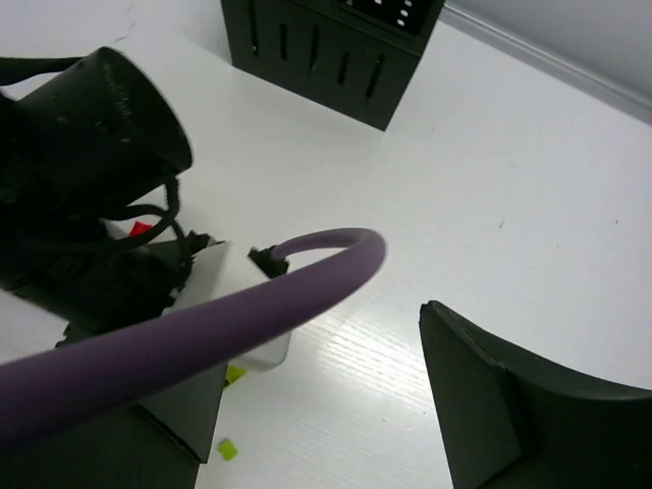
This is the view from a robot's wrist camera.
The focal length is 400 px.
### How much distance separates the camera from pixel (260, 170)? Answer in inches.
Approximately 16.9 inches

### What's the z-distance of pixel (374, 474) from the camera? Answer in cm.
Approximately 37.9 centimetres

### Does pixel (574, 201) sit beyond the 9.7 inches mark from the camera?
Yes

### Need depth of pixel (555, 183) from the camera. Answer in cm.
Approximately 46.7 centimetres

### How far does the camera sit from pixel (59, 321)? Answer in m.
Approximately 0.373 metres

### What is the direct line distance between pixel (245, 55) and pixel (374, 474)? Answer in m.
Approximately 0.442 metres

